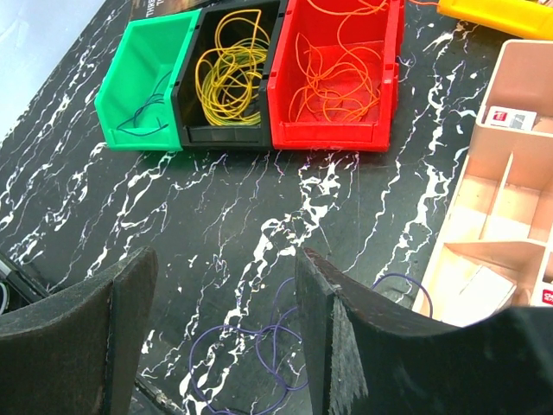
Quick one: is the peach plastic desk organiser seen at 479,216 right or left of the gripper in the frame? Right
In camera terms, the target is the black plastic bin seen at 225,137: what left/right, up/down and forward/back move should the peach plastic desk organiser seen at 479,216 make to get there? I need it in centimetres. Left by 22.6 centimetres; up by 9.0 centimetres; forward by 11.2 centimetres
